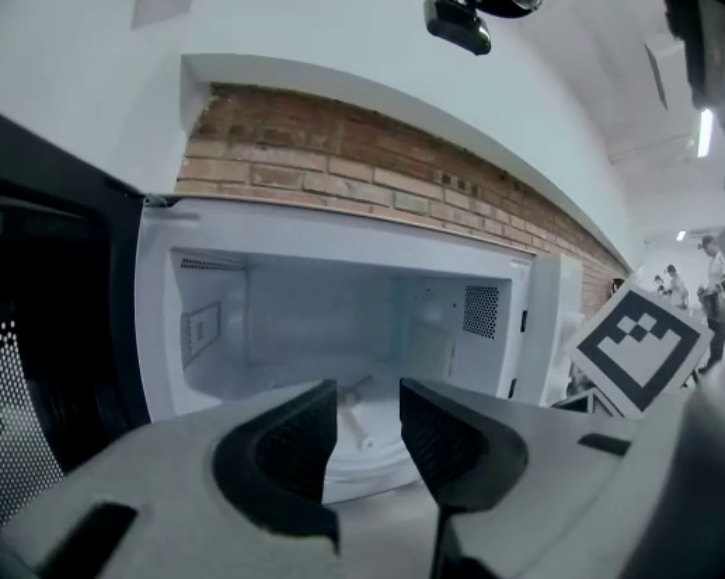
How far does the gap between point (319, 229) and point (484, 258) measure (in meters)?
0.142

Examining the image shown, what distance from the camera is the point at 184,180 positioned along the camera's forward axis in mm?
374

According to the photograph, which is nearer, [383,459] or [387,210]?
[383,459]

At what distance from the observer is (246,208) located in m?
0.107

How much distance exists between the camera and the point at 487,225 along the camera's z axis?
67.9 cm

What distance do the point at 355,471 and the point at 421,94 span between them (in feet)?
2.283

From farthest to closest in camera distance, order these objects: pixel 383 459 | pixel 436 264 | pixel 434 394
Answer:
pixel 383 459 → pixel 436 264 → pixel 434 394

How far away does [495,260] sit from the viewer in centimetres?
17.4

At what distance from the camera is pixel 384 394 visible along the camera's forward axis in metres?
0.290

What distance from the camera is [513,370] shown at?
202 millimetres

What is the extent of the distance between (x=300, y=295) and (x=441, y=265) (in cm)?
30.5

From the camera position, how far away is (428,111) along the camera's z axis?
1.415ft

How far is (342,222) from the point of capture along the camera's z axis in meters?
0.126

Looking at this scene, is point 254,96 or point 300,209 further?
point 254,96

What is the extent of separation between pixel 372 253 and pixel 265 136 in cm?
52.3

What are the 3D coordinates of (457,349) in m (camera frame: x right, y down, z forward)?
(0.123, 0.080, 0.256)

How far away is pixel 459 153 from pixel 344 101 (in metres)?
0.436

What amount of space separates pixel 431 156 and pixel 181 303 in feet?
2.376

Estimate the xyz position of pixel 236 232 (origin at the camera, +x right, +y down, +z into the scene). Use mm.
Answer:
(-71, -32, 107)

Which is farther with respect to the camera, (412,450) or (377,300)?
(377,300)

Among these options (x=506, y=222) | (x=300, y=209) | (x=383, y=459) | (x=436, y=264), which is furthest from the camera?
(x=506, y=222)

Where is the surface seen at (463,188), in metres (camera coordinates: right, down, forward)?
(0.346, -0.344, 0.634)

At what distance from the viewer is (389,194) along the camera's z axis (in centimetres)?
54.5
